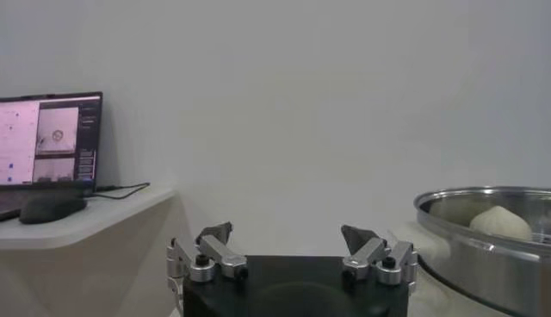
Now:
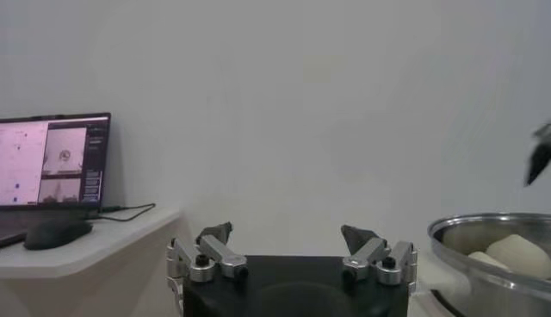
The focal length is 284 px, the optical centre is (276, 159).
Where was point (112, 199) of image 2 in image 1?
[106, 178]
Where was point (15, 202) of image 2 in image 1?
[9, 181]
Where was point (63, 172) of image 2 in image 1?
[56, 152]
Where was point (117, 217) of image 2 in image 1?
[112, 195]
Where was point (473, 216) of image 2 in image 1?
[459, 190]
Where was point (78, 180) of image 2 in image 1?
[72, 160]
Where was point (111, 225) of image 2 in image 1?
[106, 202]
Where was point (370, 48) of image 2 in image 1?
[363, 25]
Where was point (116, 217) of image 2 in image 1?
[111, 195]
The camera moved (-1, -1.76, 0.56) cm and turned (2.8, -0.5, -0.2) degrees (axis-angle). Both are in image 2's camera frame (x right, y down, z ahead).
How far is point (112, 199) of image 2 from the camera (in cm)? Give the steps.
Same point in image 1: (106, 178)
Lens distortion: small
Corrected for the turn = (106, 178) rotated by (-2.8, 0.5, 0.2) degrees = (109, 191)
Parallax in y = 191 - 199 = -8 px, too small to triangulate
Depth by eye ~ 71.6 cm
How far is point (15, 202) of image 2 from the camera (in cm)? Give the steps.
Same point in image 1: (9, 181)
Lens distortion: small
Corrected for the turn = (9, 181) rotated by (-2.8, 0.5, 0.2) degrees = (12, 194)
Parallax in y = 194 - 202 = -8 px, too small to triangulate
Depth by eye ~ 66.9 cm
